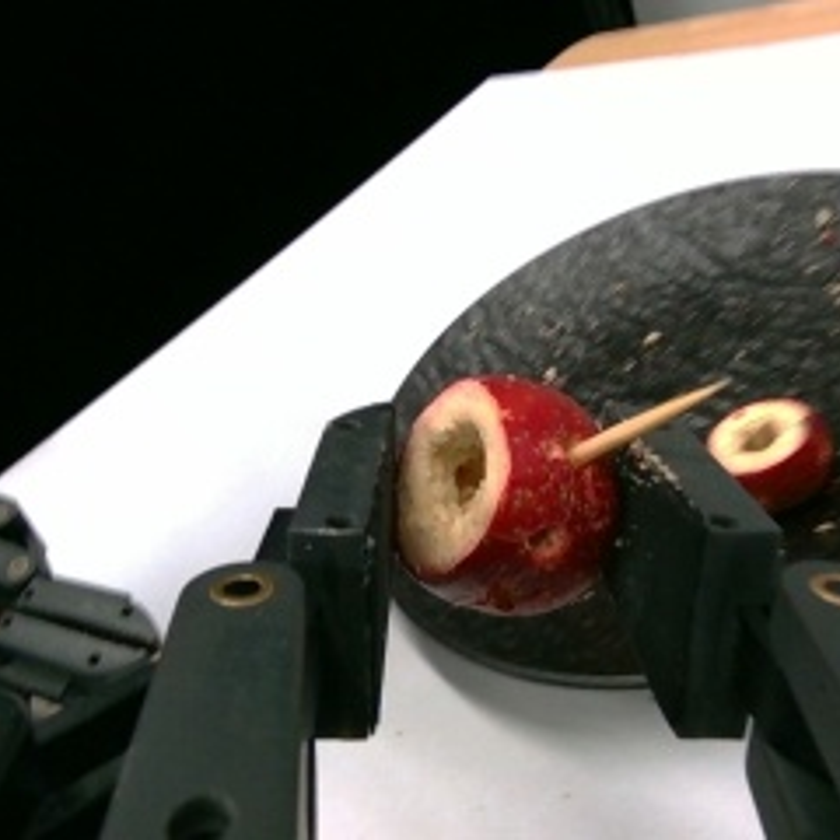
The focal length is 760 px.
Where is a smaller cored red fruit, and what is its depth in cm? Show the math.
Position in the image: (771, 446)
Edge pixels: (742, 407), (818, 490)
Span in the image = sqrt((818 - 742)**2 + (490 - 407)**2) = 113 px
True span ~ 2.8 cm
Distance from the camera = focal length * true span / span in the image = 760 * 2.8 / 113 = 18.8 cm
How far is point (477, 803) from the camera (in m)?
0.189
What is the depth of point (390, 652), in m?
0.241
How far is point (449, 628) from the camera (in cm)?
20.6
